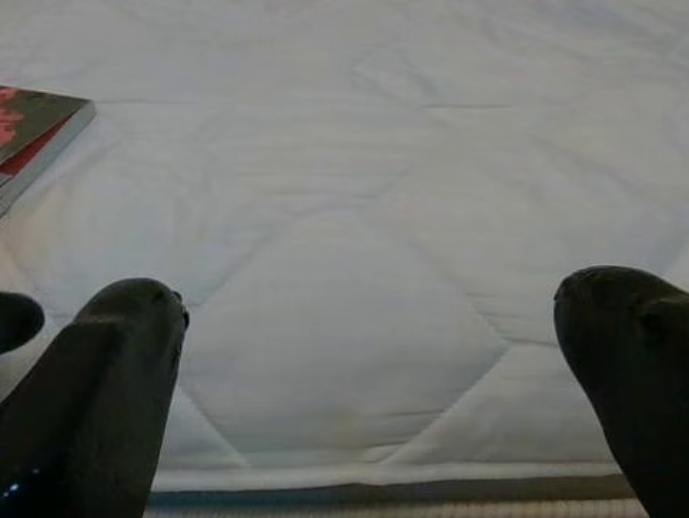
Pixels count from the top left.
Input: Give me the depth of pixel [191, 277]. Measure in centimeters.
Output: 25.6 centimeters.
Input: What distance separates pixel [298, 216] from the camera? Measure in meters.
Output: 0.271 meters.
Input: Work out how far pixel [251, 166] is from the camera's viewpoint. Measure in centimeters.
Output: 29.3 centimeters.
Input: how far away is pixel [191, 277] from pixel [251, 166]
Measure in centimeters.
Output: 6.9 centimeters.
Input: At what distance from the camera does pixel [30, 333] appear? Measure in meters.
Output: 0.214 meters.
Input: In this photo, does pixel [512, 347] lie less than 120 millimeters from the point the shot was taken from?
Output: No.
